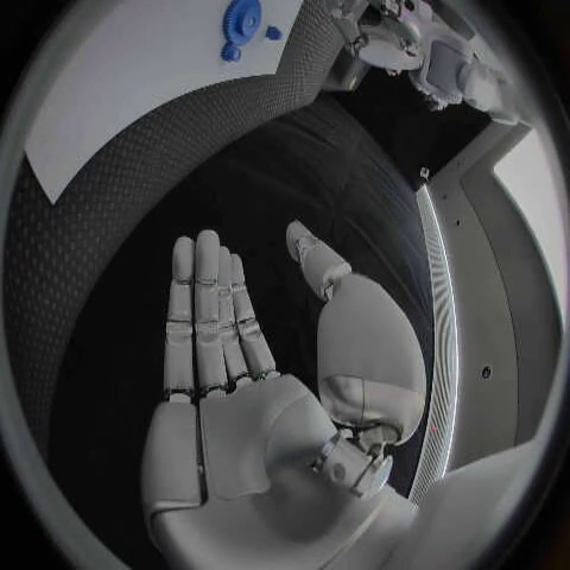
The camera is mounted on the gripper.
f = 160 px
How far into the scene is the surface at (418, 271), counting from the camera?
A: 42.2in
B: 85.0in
A
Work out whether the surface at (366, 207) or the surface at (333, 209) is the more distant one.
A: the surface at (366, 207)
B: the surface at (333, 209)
A
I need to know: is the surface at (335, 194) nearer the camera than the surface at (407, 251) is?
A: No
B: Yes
B
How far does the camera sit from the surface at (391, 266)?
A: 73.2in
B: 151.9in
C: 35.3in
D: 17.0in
C
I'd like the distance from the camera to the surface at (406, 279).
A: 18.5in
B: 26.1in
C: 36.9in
C
